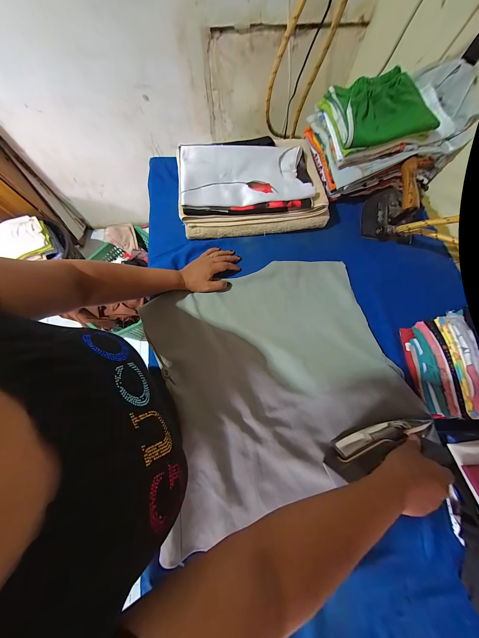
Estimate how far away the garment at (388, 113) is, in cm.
49.7
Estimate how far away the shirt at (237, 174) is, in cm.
52.8
